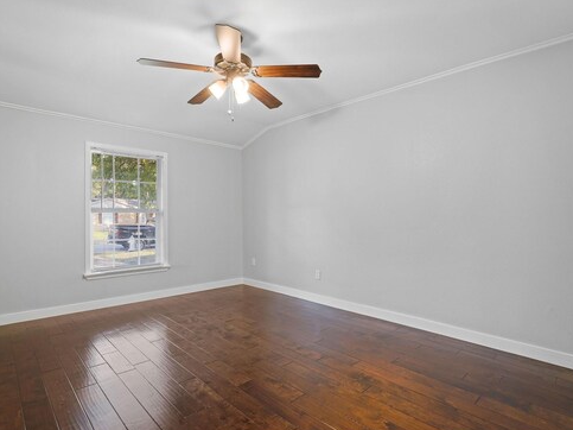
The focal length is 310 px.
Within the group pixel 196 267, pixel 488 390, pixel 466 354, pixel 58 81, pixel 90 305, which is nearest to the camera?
pixel 488 390

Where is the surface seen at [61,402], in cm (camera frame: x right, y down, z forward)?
(-142, 118, 193)

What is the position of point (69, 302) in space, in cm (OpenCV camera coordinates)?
(-266, 107, 378)

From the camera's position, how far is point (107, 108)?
3.76 metres

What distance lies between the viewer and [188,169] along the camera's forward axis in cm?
491

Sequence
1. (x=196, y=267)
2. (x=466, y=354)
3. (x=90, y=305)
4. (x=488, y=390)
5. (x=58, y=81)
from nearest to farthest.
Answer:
(x=488, y=390) < (x=466, y=354) < (x=58, y=81) < (x=90, y=305) < (x=196, y=267)

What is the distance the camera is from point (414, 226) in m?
3.30

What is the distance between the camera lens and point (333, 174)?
4.07m

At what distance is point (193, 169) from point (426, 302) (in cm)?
377

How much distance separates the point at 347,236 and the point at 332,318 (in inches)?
39.4

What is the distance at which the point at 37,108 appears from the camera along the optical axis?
3.60m

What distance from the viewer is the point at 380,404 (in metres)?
1.93

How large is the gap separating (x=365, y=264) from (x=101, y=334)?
292 centimetres

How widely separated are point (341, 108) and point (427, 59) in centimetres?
126

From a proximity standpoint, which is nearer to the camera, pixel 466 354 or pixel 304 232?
pixel 466 354

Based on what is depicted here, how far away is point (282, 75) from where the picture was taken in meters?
2.43

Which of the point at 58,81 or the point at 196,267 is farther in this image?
the point at 196,267

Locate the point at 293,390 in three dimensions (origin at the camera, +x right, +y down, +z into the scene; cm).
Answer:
(5, 118, 208)

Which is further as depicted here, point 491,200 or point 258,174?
point 258,174

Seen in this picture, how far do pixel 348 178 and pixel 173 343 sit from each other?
2.65 meters

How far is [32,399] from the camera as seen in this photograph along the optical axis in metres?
1.96

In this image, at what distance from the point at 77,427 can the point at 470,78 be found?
12.9 ft

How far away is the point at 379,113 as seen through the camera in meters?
3.59
